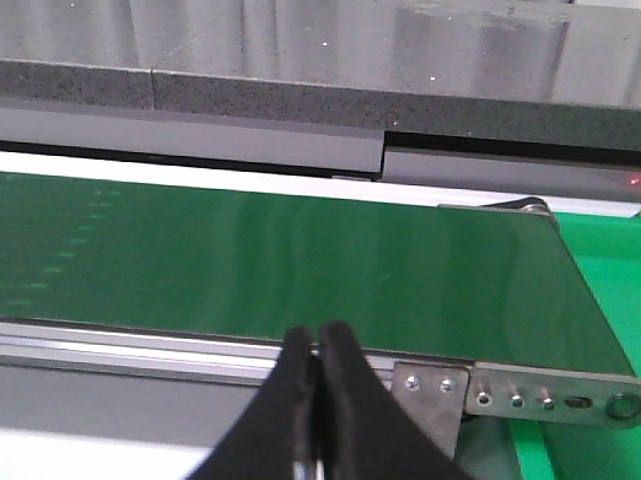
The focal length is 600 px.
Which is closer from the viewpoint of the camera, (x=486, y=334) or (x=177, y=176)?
(x=486, y=334)

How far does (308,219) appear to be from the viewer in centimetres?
38.4

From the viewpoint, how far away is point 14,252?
1.095 ft

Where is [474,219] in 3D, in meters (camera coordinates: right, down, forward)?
(0.101, -0.014, 0.397)

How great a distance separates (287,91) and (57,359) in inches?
13.07

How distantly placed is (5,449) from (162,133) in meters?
0.345

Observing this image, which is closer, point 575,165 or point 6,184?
point 6,184

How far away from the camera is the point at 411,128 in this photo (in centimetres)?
55.7

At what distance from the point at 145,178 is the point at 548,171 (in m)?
0.386

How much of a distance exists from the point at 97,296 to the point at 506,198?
410 millimetres

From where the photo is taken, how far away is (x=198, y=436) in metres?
0.327

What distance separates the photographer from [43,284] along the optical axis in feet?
1.023

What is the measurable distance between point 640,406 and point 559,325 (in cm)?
4.9

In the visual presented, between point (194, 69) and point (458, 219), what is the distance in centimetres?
30.2

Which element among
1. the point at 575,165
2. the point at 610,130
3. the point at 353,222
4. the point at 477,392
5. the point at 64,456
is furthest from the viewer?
the point at 575,165

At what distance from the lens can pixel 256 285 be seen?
1.052 ft

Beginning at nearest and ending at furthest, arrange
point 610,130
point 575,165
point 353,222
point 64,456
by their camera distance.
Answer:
point 64,456 → point 353,222 → point 610,130 → point 575,165

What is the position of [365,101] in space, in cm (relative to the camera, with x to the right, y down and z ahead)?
(4.1, -12.7, 54.6)

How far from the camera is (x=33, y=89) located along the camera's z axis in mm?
560

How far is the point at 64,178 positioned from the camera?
1.347 ft

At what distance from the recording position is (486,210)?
40.8 cm

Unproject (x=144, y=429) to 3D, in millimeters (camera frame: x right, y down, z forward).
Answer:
(-94, 100, 329)

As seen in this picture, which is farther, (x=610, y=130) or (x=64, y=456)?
(x=610, y=130)
